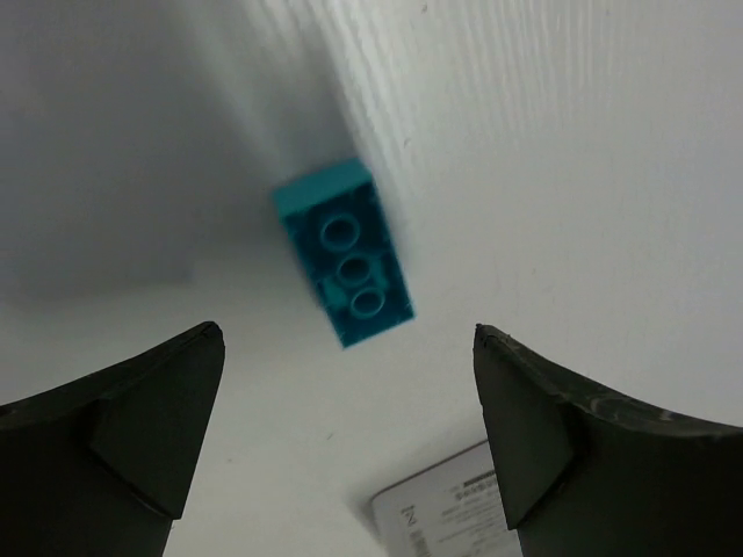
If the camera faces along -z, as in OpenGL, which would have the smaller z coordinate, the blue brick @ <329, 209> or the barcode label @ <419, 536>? the barcode label
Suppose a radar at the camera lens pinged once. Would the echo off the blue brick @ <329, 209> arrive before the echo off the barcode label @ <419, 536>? yes
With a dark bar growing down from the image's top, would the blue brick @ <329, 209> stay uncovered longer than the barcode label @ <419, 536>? no
